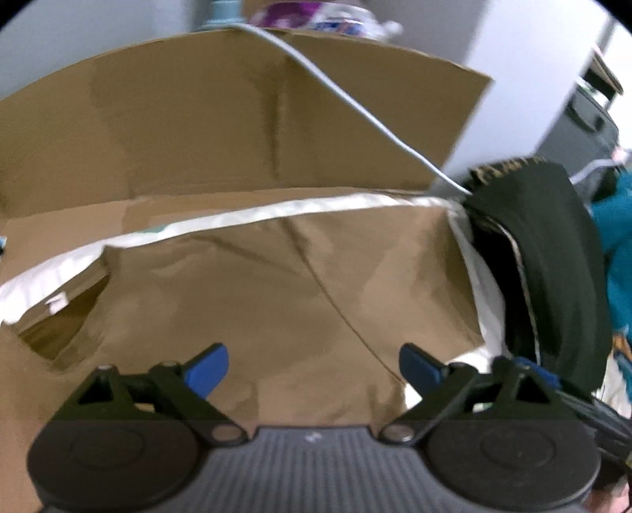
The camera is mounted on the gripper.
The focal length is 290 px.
| deeper of point <552, 323> and point <192, 210> | point <192, 210> |
| point <378, 171> depth value | 348 mm |
| which farther point <232, 479> or point <541, 250> | point <541, 250> |
| point <196, 191> depth value | 345 mm |
| depth at point <125, 256> | 254 mm |
